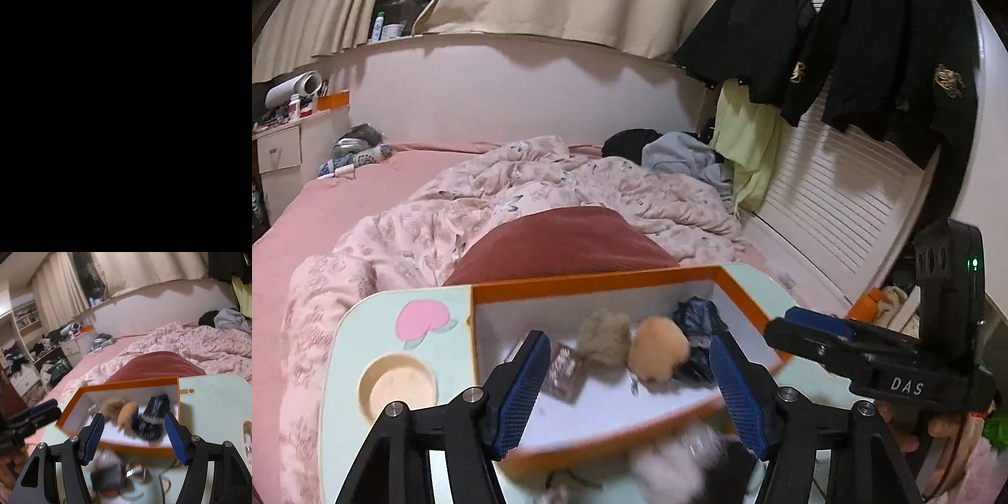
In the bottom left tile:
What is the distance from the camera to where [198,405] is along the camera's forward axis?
0.203 m

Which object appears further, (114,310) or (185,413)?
(114,310)

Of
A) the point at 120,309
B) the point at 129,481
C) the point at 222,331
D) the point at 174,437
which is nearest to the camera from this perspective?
the point at 174,437

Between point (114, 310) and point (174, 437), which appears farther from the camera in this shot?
point (114, 310)

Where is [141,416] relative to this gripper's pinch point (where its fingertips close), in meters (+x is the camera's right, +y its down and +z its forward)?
(0.017, 0.024, 0.073)

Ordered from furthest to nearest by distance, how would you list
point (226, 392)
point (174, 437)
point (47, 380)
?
point (47, 380) > point (226, 392) > point (174, 437)

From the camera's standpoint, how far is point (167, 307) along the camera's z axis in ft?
3.533

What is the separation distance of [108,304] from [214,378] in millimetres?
1508

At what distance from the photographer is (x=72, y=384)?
0.517 m

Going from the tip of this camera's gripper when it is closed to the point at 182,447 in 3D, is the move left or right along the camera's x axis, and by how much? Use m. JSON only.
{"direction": "right", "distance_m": 0.027}

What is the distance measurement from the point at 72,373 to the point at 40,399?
44.20 inches

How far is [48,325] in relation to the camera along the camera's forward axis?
1695 millimetres

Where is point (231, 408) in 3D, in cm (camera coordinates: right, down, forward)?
(20.6, 5.7, 15.8)

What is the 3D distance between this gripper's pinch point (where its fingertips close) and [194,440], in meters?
0.073

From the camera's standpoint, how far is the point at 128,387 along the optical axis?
0.246 m

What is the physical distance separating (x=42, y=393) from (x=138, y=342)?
1788mm

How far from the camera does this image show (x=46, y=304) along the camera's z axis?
148.0cm

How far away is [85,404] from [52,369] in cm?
164.9

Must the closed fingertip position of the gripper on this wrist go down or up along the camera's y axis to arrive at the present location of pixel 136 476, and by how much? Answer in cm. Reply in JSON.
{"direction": "down", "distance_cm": 9.8}

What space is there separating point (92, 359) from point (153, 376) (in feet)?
3.478

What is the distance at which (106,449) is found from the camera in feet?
0.537

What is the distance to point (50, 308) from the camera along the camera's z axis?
1.527 meters

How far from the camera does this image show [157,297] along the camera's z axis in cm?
105.0

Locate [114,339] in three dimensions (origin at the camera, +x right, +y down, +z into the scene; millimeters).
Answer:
(-159, -501, 1496)

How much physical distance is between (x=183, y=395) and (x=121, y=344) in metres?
1.174

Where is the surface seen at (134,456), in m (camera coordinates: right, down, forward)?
(0.012, 0.135, 0.174)

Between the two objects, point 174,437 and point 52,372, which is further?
point 52,372
